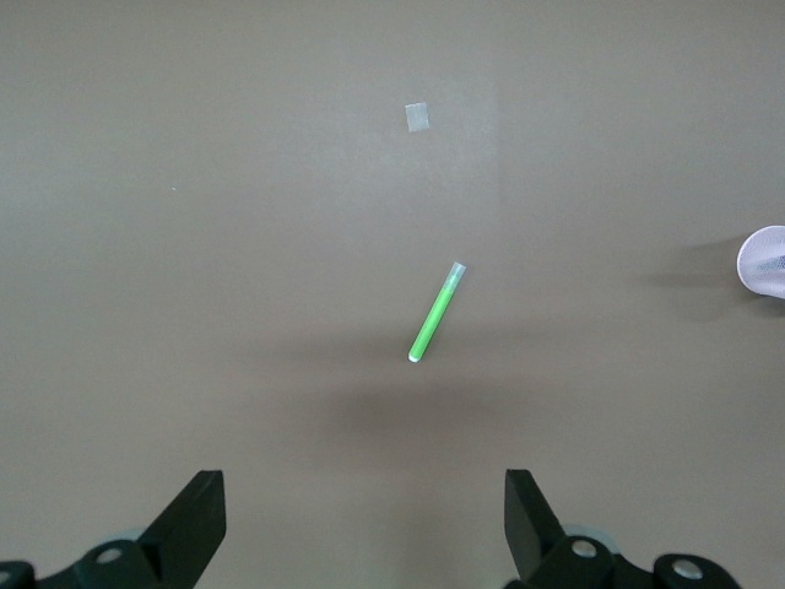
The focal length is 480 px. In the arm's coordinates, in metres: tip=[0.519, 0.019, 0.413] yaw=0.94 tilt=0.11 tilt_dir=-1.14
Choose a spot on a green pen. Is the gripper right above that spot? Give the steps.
Green pen: pixel (439, 306)
Where the gripper would land: (406, 287)
Offset right in the image: about 0.040 m
Offset up in the image: about -0.022 m
Image right, in the arm's axes = (cos(yaw), sin(yaw)) = (cos(0.94), sin(0.94)) = (0.590, 0.808)
Image up, in the arm's axes = (-sin(yaw), cos(yaw)) = (-0.808, 0.590)
Move = offset right * image right + offset up * image up = 0.040 * (0.590, 0.808) + (-0.022) * (-0.808, 0.590) = (0.041, 0.019) m
New position = tip + move = (0.519, 0.019) + (0.041, 0.019) = (0.560, 0.038) m
Length of the move = sqrt(0.041^2 + 0.019^2) = 0.045 m
Lined up (within 0.02 m)? 0.045 >= 0.02, so no
